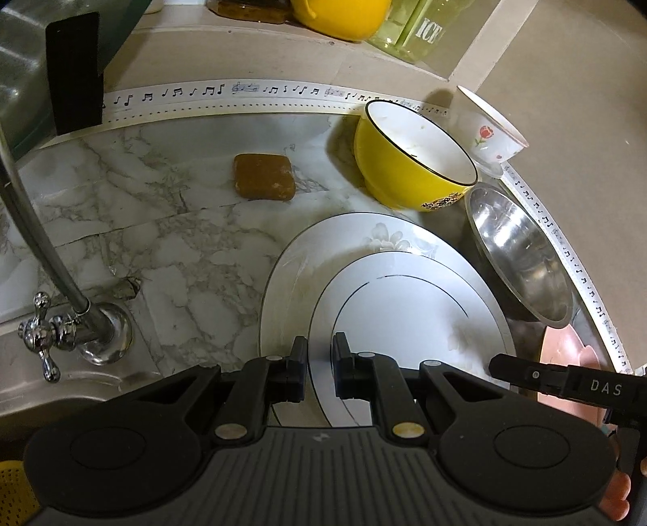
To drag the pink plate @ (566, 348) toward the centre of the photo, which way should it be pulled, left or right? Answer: Left.
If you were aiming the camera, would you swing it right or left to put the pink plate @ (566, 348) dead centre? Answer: Right.
